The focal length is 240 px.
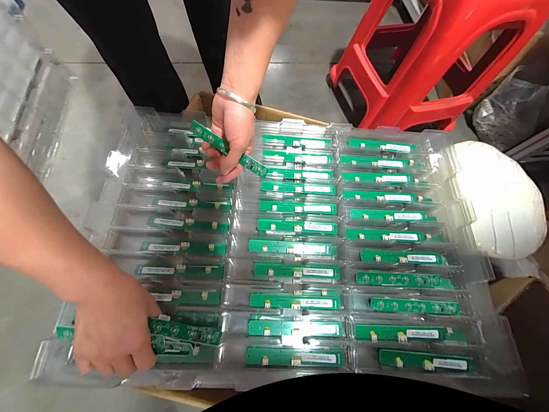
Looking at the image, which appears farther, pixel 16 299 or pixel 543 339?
pixel 16 299

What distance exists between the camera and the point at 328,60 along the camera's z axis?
1043 mm

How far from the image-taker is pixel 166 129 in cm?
47.8

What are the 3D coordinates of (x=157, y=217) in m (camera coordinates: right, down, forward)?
(-0.203, 0.019, 0.409)

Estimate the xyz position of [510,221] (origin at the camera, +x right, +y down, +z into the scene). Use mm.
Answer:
(487, 32, 488)

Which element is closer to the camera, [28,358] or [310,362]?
[310,362]

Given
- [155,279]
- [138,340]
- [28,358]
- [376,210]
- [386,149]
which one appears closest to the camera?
[138,340]

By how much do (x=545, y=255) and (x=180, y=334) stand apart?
41.73 inches

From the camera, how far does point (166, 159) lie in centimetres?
45.4

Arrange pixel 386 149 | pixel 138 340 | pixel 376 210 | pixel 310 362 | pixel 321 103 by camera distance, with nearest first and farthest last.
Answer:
pixel 138 340
pixel 310 362
pixel 376 210
pixel 386 149
pixel 321 103

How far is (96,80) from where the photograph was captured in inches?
34.22

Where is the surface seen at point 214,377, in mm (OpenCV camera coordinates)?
(-81, 231, 318)

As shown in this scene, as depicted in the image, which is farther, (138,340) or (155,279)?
(155,279)

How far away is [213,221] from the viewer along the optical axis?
0.41 metres

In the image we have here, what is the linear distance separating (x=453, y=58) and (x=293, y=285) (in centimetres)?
68.7

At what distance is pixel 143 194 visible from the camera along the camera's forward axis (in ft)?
1.40

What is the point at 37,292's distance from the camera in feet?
2.00

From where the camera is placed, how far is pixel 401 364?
1.114 ft

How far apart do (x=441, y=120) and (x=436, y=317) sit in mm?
804

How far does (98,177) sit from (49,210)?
0.67 m

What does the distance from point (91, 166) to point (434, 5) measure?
3.472 feet

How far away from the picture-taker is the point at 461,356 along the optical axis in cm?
35.2

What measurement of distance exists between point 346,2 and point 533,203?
3.567 ft
